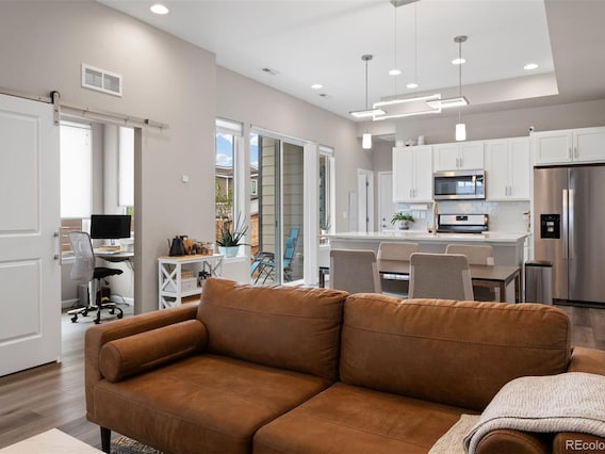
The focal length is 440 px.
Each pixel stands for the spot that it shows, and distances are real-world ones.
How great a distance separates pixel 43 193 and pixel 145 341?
2132 mm

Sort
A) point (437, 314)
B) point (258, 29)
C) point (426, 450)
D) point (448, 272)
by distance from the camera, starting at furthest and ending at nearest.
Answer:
point (258, 29)
point (448, 272)
point (437, 314)
point (426, 450)

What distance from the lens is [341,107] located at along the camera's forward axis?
791 centimetres

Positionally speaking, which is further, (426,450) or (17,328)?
(17,328)

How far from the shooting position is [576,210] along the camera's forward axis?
19.8 feet

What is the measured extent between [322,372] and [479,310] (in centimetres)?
75

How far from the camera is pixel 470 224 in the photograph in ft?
24.3

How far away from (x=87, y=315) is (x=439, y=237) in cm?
430

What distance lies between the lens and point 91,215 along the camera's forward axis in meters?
6.05

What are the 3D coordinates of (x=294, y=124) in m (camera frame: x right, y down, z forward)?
(-0.13, -1.68, 7.24)

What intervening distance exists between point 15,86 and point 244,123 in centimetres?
315

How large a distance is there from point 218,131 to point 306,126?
203 centimetres

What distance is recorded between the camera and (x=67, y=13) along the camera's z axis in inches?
147

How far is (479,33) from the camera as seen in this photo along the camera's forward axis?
484cm

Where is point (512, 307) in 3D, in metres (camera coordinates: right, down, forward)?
(0.82, 0.31, 1.74)

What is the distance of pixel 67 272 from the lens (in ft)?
19.5

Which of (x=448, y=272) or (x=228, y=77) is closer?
(x=448, y=272)

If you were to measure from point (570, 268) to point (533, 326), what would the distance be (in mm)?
5253

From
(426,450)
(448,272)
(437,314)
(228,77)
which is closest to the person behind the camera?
(426,450)

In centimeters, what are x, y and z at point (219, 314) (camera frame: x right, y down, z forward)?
(-45, 48, 239)

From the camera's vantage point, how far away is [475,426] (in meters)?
1.22

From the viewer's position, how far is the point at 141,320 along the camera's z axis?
2.32 meters

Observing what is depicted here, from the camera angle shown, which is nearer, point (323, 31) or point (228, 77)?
point (323, 31)
